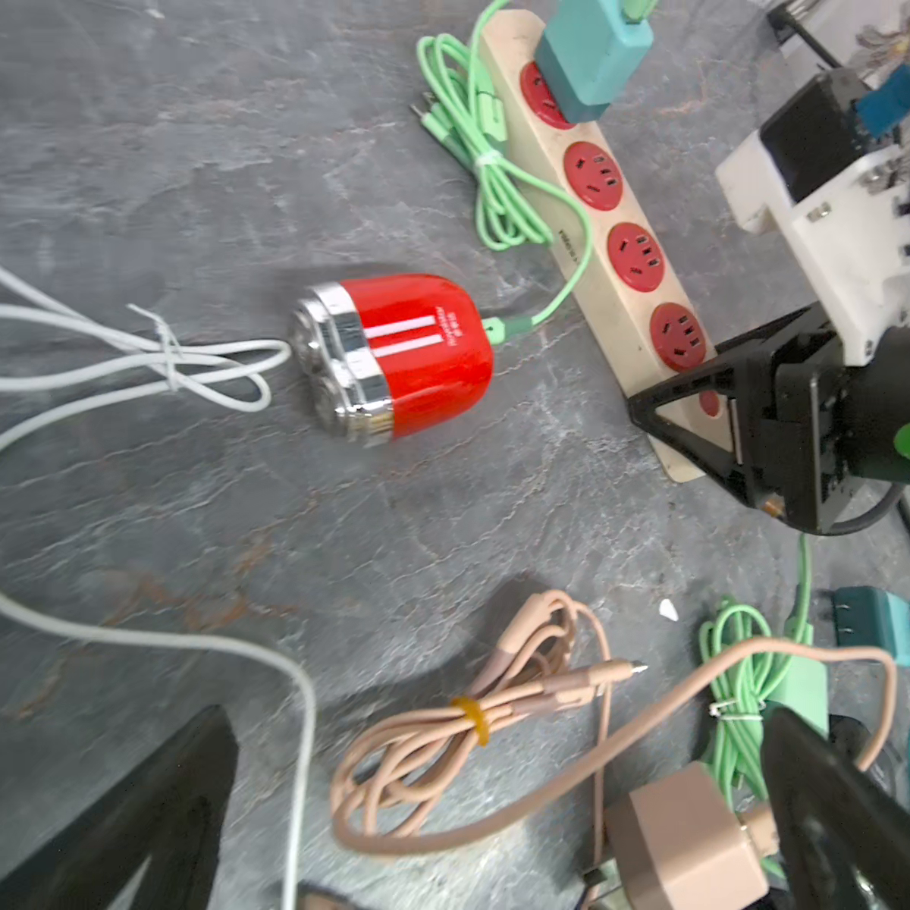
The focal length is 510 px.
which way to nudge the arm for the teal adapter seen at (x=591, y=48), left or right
Right.

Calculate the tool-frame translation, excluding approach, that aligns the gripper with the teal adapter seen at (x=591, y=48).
Right by 3.9 cm, then up by 13.5 cm.

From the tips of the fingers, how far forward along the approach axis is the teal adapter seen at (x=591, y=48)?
Roughly 21.8 cm.

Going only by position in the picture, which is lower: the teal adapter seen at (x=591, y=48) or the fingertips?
The fingertips.

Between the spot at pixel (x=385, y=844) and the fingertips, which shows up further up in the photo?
The fingertips.

